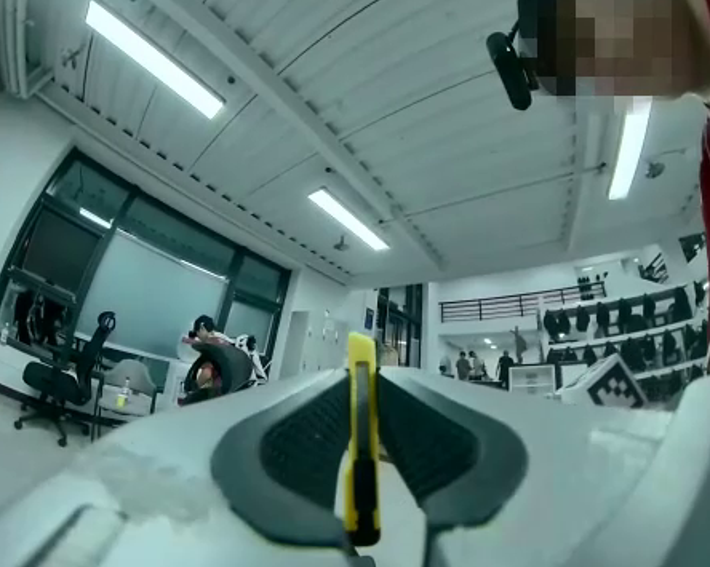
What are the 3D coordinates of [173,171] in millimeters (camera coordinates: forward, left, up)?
(2235, 2157, 1252)

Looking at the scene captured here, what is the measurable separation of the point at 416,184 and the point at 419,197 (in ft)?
0.66

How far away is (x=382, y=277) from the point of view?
429.9cm

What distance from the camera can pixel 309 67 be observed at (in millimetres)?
1222

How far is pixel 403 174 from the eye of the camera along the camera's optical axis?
6.935 feet

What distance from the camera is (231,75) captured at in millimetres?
1262

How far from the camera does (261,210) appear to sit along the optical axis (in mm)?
2974

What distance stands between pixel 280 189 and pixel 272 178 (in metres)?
0.19

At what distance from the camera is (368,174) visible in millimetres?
2150

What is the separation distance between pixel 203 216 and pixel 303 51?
238.7cm

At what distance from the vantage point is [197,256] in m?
2.91

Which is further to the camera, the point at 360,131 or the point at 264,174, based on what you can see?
the point at 264,174

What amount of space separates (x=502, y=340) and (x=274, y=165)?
575.9cm

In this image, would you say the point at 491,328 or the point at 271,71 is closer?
the point at 271,71

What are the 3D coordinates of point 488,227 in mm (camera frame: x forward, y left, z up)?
(2734, -1680, 665)

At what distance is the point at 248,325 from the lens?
3.42 m

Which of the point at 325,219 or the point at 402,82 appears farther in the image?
the point at 325,219
